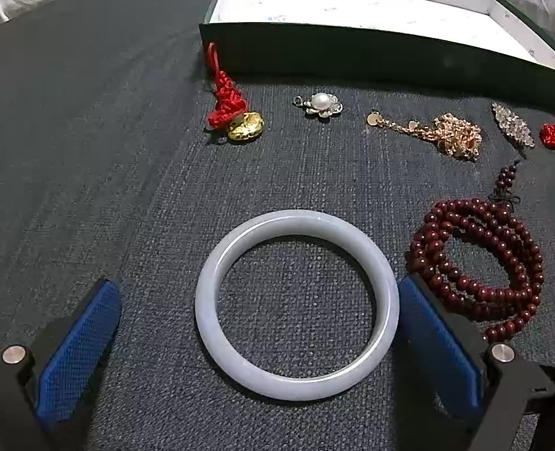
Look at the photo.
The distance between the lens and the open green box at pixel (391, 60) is 18 cm.
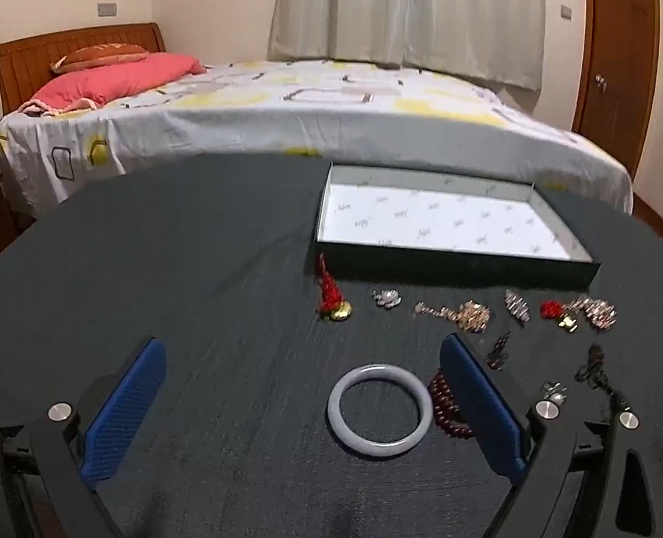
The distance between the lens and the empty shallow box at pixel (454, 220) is 42 cm.
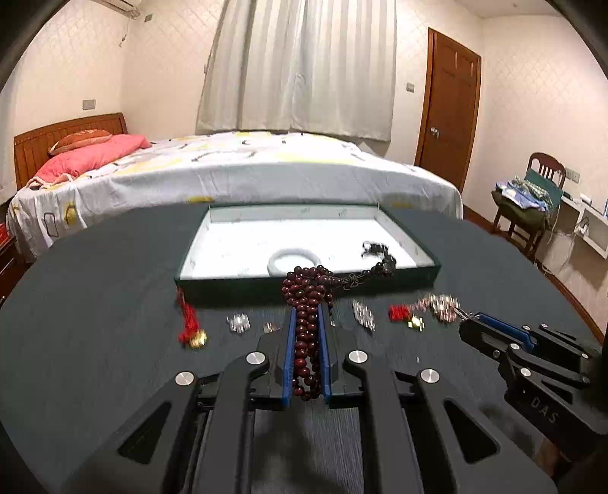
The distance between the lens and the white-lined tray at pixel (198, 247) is 31 cm.
